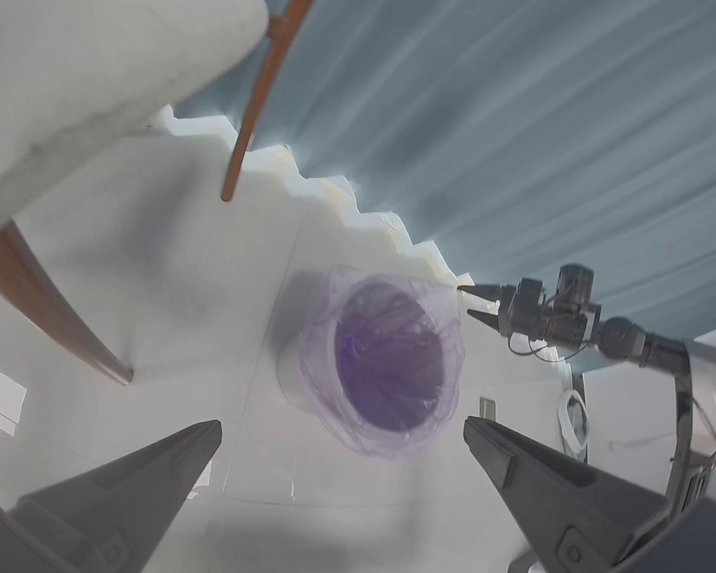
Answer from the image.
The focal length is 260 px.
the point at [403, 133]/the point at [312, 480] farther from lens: point at [403, 133]
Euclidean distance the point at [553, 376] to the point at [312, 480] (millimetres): 1718
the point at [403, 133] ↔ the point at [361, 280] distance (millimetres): 450
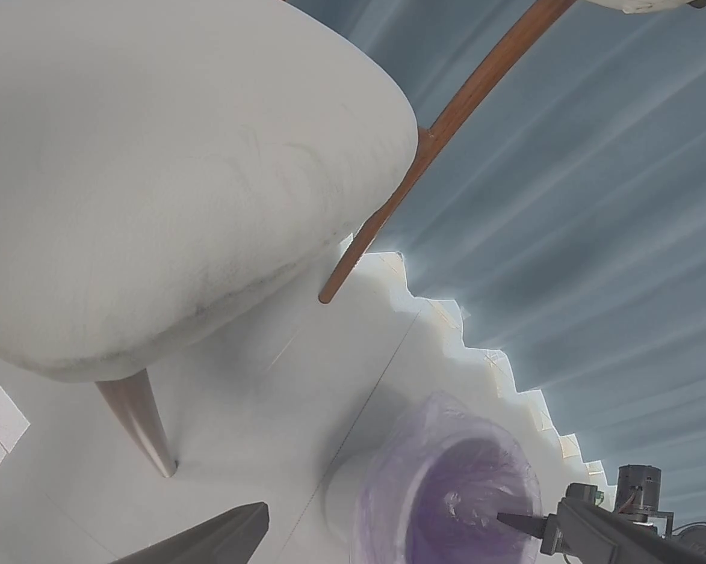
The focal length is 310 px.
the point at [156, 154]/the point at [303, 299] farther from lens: point at [303, 299]
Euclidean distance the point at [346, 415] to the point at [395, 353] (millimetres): 191
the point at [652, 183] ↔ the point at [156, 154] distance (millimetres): 675
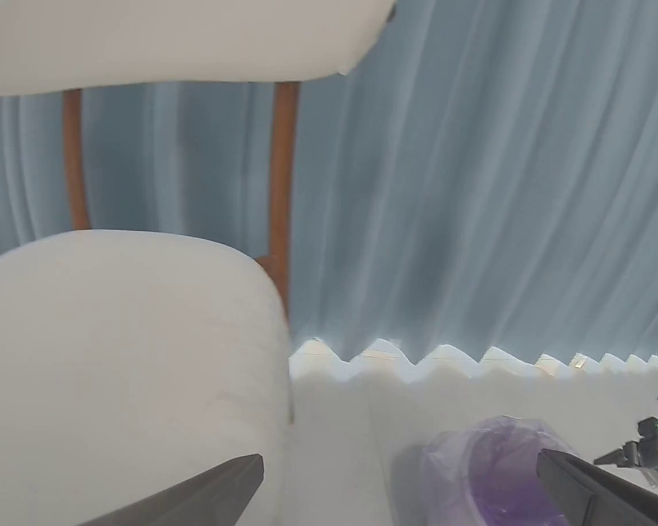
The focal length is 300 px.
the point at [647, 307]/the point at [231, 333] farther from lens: point at [647, 307]
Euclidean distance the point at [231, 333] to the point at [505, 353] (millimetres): 968
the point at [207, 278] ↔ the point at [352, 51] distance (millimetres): 217
